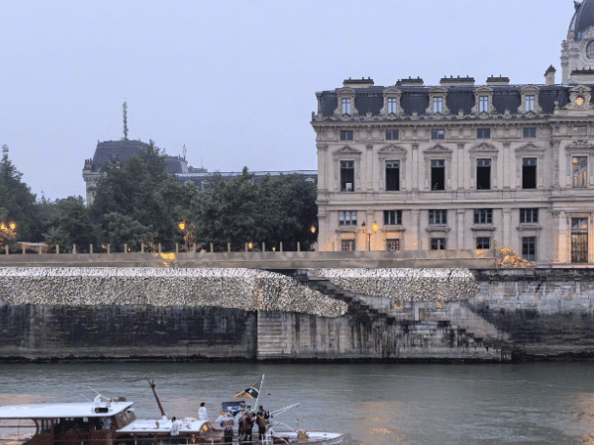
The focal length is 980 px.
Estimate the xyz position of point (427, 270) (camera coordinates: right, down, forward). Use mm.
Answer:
(7823, 2886, 58535)

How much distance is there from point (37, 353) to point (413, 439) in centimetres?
2987

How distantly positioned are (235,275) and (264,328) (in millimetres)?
3971

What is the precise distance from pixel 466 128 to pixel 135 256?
2932 cm

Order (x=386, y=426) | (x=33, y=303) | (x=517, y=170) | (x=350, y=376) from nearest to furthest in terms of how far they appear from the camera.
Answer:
(x=386, y=426), (x=350, y=376), (x=33, y=303), (x=517, y=170)

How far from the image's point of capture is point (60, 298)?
5974cm

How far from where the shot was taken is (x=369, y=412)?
4112cm

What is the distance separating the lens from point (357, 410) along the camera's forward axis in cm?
4145

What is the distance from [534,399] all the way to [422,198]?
36.0m

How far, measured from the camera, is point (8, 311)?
59766mm

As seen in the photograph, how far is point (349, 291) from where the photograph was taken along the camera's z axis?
5765 centimetres

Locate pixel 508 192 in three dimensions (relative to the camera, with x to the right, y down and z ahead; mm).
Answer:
(16814, -2424, 76966)

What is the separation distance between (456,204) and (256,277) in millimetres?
24860

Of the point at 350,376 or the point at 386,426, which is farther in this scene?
the point at 350,376

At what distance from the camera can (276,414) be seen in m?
35.9

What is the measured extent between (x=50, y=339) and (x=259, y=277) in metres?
12.8

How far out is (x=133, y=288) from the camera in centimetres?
5940

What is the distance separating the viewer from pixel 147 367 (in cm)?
5601

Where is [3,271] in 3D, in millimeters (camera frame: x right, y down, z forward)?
(-17603, 2958, 61004)

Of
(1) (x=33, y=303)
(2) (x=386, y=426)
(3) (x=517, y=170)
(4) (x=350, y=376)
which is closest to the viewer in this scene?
(2) (x=386, y=426)

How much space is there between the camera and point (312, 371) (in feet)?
173

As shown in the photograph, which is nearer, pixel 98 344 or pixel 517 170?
pixel 98 344

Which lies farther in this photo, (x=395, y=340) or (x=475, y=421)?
(x=395, y=340)
